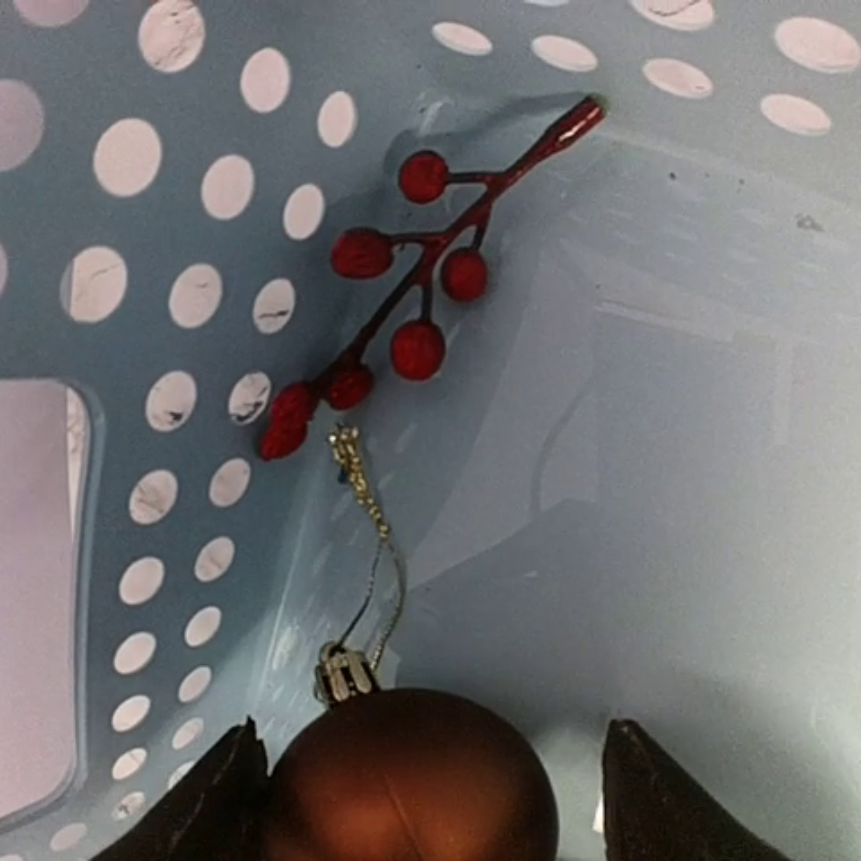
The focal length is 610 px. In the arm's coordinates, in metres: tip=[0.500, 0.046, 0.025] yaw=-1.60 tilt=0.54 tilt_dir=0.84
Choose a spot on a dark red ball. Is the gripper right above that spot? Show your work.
Dark red ball: at (413, 770)
Spot straight below the gripper: (433, 757)
Offset right in the image ≈ 0.004 m
Offset up in the image ≈ 0.007 m, ignoring height (the point only appears below the landing spot because of the viewpoint)
Image right, in the arm's axes = (cos(yaw), sin(yaw)) = (cos(-1.60), sin(-1.60)) = (-0.029, -1.000)
Image up, in the arm's axes = (-sin(yaw), cos(yaw)) = (1.000, -0.029)
Move = offset right * image right + offset up * image up = 0.004 * (-0.029, -1.000) + 0.007 * (1.000, -0.029) = (0.007, -0.004) m
New position = tip + move = (0.500, 0.046) + (0.007, -0.004) = (0.507, 0.042) m
Distance to move = sqrt(0.007^2 + (-0.004)^2) = 0.008 m
Lined up (within 0.02 m)? 0.008 < 0.02, so yes
